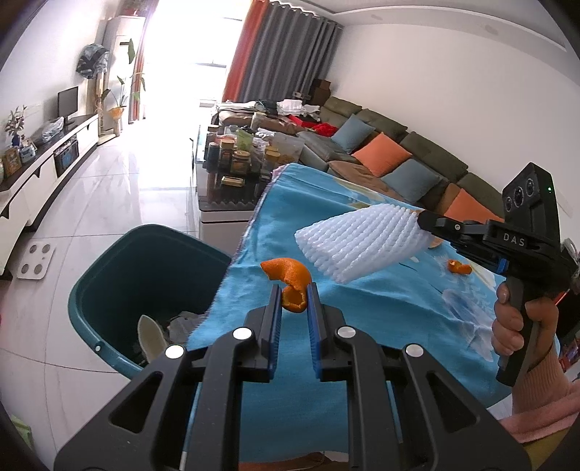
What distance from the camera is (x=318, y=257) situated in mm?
184

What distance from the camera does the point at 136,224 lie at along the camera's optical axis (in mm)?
1118

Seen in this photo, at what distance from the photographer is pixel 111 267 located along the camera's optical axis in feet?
0.661

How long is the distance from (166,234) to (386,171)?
1.851 m

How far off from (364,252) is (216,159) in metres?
1.107

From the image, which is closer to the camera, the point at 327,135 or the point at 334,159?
the point at 334,159

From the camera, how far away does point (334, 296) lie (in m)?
0.190

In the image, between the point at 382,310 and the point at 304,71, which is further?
the point at 304,71

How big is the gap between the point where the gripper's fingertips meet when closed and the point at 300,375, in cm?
6.4

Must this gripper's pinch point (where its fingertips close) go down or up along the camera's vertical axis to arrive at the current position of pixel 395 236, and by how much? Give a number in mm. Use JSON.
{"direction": "up", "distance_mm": 33}

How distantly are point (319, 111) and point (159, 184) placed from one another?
2.305 meters

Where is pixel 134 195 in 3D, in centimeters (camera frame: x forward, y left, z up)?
(130.4, 115.1, 27.8)

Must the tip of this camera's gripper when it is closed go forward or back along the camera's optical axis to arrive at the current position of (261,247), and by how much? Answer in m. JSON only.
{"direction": "forward", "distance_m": 0.094}

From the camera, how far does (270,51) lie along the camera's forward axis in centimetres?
251.7

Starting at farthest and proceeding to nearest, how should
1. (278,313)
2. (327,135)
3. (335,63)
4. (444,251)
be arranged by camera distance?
(335,63), (327,135), (444,251), (278,313)

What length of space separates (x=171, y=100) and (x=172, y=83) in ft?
1.042

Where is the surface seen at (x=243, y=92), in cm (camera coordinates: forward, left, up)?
(284.7, 76.3, 216.5)

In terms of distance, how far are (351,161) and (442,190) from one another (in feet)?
2.738

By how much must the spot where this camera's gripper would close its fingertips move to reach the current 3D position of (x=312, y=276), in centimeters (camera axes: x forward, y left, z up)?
(8.3, -1.9, -0.7)

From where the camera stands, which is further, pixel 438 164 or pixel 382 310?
pixel 438 164

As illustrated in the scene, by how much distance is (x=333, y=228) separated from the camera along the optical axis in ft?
0.659

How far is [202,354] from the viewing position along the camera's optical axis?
0.074 metres

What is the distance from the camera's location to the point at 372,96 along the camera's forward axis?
7.505 ft

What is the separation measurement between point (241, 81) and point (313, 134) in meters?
1.693

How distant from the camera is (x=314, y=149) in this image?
6.511ft

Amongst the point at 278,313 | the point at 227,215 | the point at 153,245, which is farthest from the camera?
the point at 227,215

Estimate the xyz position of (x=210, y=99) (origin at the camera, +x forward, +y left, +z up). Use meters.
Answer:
(3.130, 1.415, 2.308)
